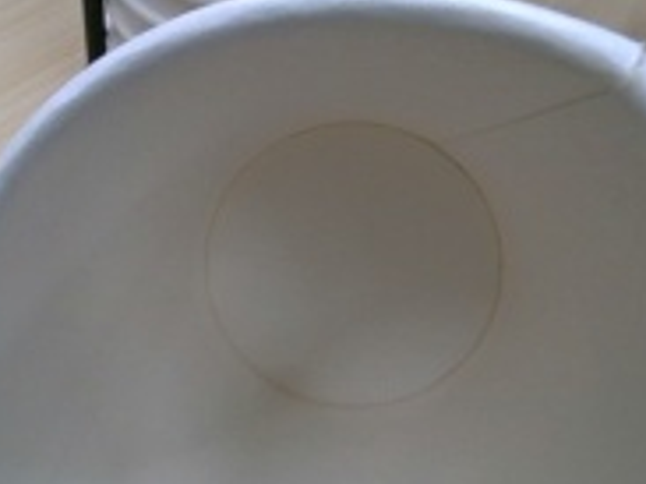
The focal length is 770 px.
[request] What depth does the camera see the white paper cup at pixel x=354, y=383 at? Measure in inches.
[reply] 4.4 in
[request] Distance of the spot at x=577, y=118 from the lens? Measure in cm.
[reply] 7.4 cm
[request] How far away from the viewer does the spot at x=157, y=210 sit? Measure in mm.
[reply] 91 mm
